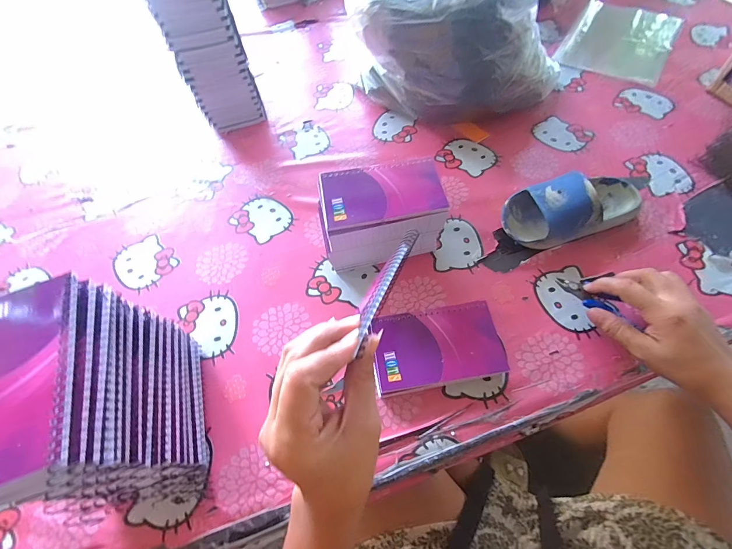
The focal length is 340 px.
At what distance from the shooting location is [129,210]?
1.669 ft

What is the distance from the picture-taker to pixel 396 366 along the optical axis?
1.153 feet

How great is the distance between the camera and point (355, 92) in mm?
617

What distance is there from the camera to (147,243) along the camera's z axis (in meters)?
0.475

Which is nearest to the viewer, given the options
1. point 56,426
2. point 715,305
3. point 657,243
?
point 56,426

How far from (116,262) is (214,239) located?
0.428 feet

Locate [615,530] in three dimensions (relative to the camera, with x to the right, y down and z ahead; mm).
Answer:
(291, 298, 399)

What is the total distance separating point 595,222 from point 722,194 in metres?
0.201

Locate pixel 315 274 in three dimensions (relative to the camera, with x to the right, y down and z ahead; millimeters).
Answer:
(-65, 0, 434)

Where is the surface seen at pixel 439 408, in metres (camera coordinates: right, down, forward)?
(0.073, 0.135, 0.344)

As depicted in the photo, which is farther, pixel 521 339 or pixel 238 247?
pixel 238 247

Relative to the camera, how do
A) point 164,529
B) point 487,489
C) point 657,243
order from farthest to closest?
1. point 487,489
2. point 657,243
3. point 164,529

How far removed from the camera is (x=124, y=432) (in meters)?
0.244

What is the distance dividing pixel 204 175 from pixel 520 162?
482 millimetres

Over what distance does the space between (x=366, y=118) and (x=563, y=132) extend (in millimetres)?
315

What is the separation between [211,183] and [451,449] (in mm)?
486

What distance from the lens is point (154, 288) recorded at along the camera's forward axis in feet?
1.443

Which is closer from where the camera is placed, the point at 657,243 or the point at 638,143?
the point at 657,243

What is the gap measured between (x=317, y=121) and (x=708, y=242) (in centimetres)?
57.5

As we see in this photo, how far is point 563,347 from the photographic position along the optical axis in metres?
0.368

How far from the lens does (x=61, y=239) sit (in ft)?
1.606

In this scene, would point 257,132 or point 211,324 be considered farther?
point 257,132

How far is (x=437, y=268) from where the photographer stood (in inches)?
16.88
